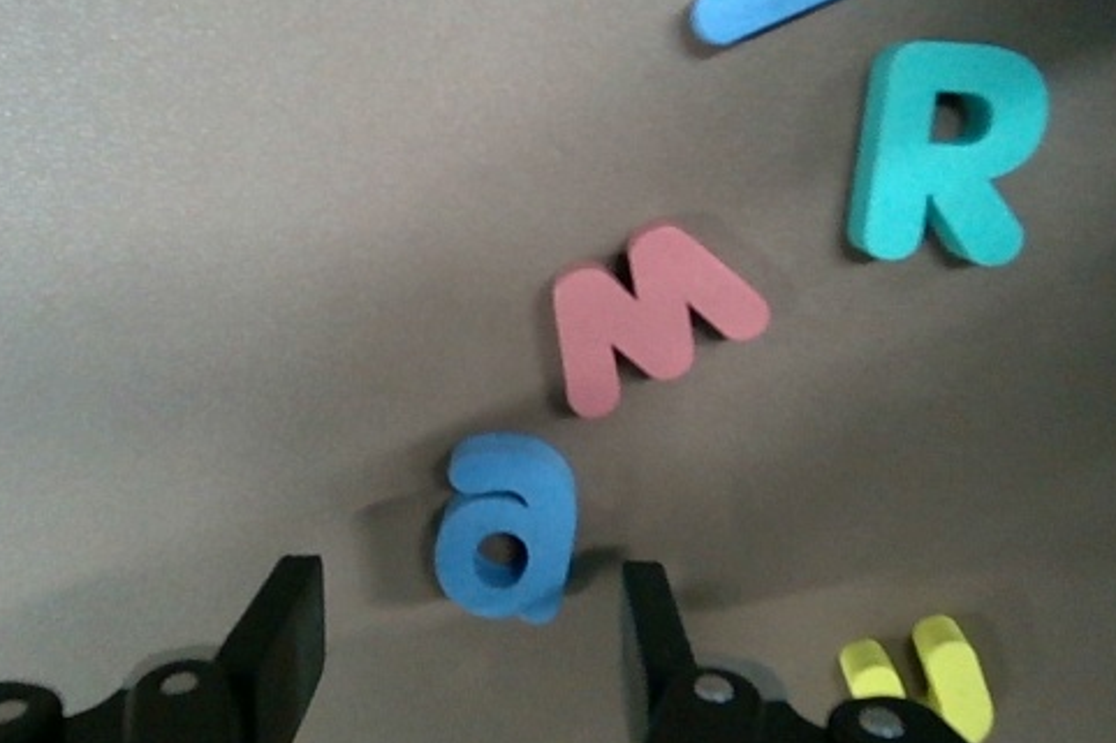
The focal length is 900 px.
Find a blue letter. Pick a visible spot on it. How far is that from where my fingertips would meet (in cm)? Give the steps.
Where the fingertips would meet: pixel (469, 631), depth ≈ 16.4 cm
Blue letter: pixel (913, 179), depth ≈ 13.9 cm
Ahead = object depth - fingertip depth = 13.9 - 16.4 = -2.5 cm
Right of the fingertips ≈ 7.0 cm
Down from the fingertips ≈ -8.0 cm
Straight-line distance = √(ahead² + right² + down²) = √((-2.5)² + 7.0² + (-8.0)²) = 10.9 cm
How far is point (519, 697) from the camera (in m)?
0.18
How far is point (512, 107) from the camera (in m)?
0.14
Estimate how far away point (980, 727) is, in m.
0.17
